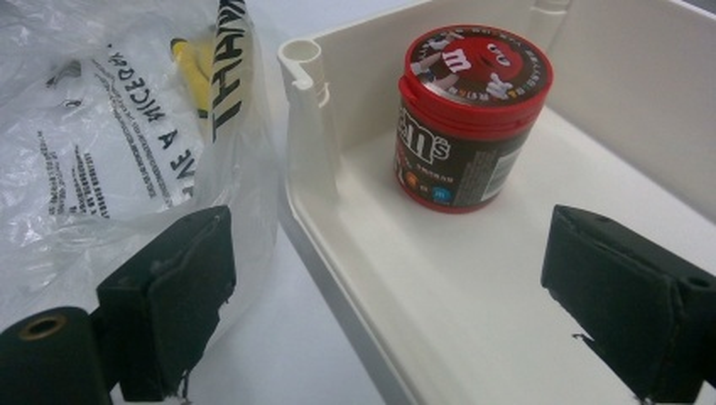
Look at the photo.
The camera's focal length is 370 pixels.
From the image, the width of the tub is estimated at 0.060 m.
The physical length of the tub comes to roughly 0.092 m.
